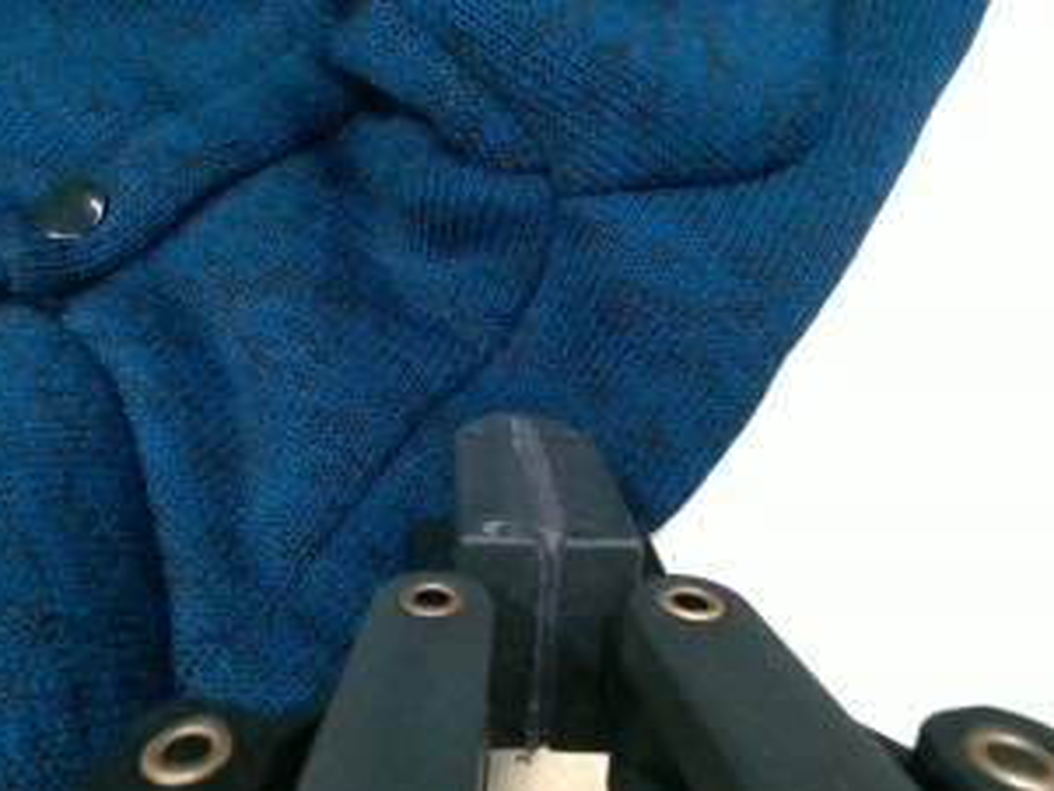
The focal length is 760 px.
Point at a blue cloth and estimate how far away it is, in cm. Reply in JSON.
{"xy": [78, 449], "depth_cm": 10.2}
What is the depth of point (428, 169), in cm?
12.7
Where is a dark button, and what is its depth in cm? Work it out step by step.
Location: (68, 211)
Endpoints: (45, 234), (97, 182)
Apparent span = √((97 - 45)² + (234 - 182)²) = 74 px
Actual span ≈ 1.2 cm
Depth = focal length × actual span / apparent span = 760 × 1.2 / 74 = 12.3 cm
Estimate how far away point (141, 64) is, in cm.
13.8
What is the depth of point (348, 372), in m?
0.118
